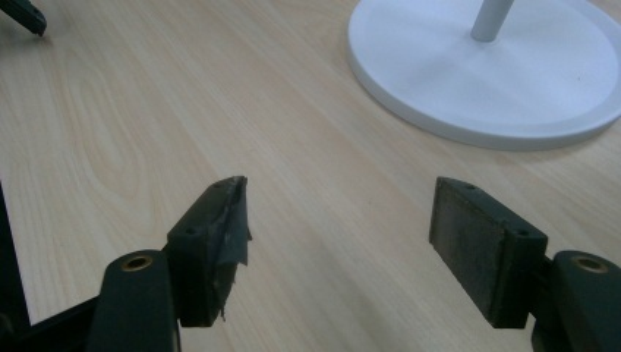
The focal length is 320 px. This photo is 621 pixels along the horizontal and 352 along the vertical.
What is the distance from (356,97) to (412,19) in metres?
0.09

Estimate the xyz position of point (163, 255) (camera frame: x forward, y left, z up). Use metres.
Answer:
(0.066, 0.030, -0.017)

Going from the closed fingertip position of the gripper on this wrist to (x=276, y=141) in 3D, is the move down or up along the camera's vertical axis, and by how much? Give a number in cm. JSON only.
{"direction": "up", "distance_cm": 2.9}

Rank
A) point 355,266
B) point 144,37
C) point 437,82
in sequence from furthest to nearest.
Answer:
1. point 144,37
2. point 437,82
3. point 355,266

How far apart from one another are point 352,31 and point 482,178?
148mm

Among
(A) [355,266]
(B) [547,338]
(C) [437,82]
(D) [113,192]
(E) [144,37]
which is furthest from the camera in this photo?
(E) [144,37]

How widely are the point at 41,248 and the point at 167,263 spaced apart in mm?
159

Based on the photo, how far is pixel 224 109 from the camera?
0.22 m

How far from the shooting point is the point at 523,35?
0.24 m

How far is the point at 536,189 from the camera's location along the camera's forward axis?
0.18 m

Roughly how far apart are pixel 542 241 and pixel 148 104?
0.786ft

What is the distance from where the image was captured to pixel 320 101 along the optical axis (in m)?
0.22

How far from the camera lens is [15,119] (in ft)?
0.74

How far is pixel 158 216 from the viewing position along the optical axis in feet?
0.59

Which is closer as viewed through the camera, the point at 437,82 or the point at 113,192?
the point at 113,192

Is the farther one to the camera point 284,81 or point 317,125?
point 284,81

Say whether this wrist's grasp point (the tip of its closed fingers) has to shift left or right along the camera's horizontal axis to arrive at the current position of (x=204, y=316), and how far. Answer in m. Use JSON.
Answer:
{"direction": "left", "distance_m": 0.032}

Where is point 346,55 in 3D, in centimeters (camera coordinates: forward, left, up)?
(25.1, -2.9, 9.5)

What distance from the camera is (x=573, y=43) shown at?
23.6 centimetres

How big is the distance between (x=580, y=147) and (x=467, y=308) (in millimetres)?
132

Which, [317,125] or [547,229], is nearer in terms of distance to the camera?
[547,229]

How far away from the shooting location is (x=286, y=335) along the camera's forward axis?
0.471ft

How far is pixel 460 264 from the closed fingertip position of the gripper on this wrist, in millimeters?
45

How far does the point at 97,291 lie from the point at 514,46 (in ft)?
1.02

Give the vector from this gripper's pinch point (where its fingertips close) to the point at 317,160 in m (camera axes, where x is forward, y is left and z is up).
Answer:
(0.084, 0.004, 0.016)

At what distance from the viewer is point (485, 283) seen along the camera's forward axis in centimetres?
7.6

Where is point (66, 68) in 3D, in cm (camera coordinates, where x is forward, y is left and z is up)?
(25.5, 19.7, 8.7)
